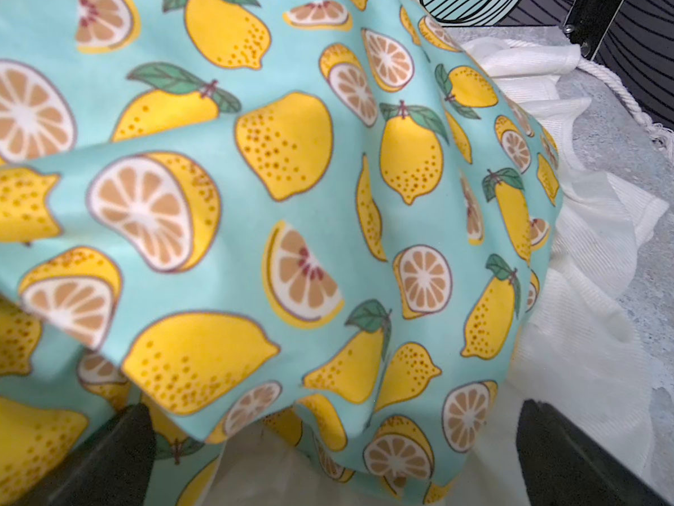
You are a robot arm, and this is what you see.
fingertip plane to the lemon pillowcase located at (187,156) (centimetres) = 0.7
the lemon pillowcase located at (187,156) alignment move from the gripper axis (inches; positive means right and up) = [-1.0, 2.5]
